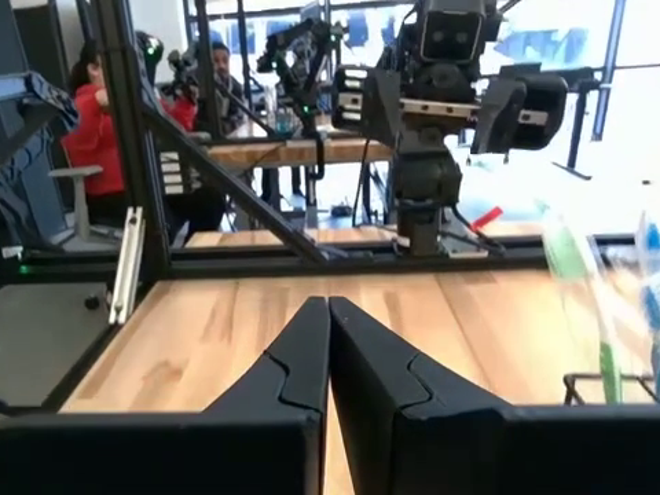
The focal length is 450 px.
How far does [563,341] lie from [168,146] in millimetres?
480

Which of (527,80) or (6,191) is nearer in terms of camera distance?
(527,80)

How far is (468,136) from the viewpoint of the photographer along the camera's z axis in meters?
0.403

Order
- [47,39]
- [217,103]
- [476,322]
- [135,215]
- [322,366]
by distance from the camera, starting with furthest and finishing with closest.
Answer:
[47,39] → [217,103] → [135,215] → [476,322] → [322,366]

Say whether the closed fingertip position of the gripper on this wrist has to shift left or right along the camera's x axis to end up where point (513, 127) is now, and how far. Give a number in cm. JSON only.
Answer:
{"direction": "right", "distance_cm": 13.7}

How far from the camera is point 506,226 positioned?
684mm

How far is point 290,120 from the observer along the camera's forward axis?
1747 mm

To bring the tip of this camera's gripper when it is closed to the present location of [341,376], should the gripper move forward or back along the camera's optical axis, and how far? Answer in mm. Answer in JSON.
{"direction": "back", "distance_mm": 20}

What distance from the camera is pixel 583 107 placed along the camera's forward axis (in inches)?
163.22

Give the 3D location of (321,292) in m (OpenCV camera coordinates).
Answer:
(-0.013, 0.055, 0.554)

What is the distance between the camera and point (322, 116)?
5.575ft

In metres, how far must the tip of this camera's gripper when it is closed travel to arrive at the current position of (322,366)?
0.039

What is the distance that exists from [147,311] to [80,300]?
107mm

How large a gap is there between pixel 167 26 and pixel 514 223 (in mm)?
3282

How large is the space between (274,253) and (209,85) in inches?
49.88

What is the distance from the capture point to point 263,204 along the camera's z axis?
0.567m

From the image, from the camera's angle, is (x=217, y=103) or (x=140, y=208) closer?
(x=140, y=208)

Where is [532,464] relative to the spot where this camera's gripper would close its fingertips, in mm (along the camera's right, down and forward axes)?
(15, 0, -72)

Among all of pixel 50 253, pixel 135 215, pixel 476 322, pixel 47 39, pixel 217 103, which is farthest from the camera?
pixel 47 39

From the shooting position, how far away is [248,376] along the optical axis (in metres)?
0.067

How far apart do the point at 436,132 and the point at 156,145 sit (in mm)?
341

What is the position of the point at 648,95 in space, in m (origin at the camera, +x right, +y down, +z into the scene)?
(2.668, -1.281, 3.971)

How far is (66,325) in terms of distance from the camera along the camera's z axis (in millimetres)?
491

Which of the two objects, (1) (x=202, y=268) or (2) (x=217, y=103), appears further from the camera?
(2) (x=217, y=103)

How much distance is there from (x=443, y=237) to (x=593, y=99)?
430.0cm

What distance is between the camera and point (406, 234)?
59.8 centimetres

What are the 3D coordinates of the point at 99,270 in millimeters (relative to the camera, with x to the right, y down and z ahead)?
(-321, 32, 597)
